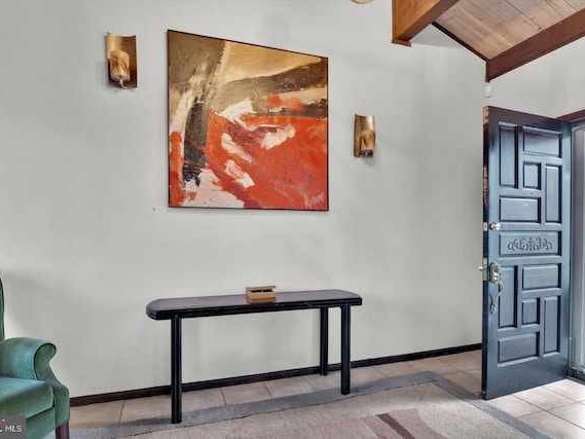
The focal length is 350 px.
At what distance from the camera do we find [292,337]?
9.67 ft

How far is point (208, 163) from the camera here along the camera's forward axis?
2695 mm

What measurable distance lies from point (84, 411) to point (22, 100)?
2.12m

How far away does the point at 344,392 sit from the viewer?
8.47 ft

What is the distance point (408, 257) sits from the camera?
3383mm

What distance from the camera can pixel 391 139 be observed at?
10.9 ft

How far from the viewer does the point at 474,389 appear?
2.74 meters

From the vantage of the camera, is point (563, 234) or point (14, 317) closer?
point (14, 317)

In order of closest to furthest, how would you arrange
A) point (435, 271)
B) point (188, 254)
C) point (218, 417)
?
point (218, 417)
point (188, 254)
point (435, 271)

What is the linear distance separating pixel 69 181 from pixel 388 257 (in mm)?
2680

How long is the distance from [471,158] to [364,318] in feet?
6.54

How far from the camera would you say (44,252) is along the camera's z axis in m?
2.33

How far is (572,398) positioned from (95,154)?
3877 millimetres

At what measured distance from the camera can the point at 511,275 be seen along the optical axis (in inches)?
107

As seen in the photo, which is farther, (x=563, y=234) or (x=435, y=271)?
(x=435, y=271)

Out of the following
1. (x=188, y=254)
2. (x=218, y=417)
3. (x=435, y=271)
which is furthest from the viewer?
(x=435, y=271)

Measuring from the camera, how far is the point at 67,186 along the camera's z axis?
238 centimetres

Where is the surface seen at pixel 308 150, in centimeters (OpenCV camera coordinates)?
(14, -59, 300)

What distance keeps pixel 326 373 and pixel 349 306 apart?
738 mm

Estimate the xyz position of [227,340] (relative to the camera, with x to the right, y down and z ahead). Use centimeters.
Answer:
(-51, 96, 275)

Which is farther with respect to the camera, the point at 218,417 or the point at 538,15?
the point at 538,15

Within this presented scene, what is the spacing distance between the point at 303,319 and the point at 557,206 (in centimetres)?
230

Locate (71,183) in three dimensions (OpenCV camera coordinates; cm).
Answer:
(-154, -25, 239)
